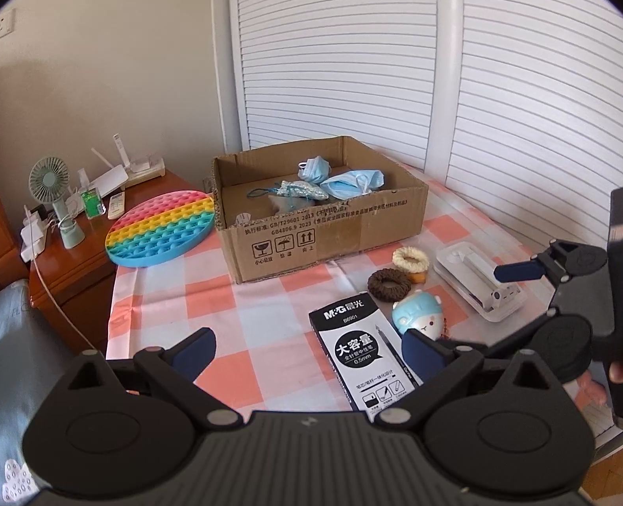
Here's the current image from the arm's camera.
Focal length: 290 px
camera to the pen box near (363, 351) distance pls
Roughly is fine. 23 centimetres
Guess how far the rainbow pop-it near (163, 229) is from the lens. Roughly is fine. 40 centimetres
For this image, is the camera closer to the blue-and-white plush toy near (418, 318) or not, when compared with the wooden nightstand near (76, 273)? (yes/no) Yes
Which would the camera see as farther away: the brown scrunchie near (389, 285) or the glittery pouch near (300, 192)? The glittery pouch
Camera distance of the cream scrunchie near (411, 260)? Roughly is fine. 35 centimetres
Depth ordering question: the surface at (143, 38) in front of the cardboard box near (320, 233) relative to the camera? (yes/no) No
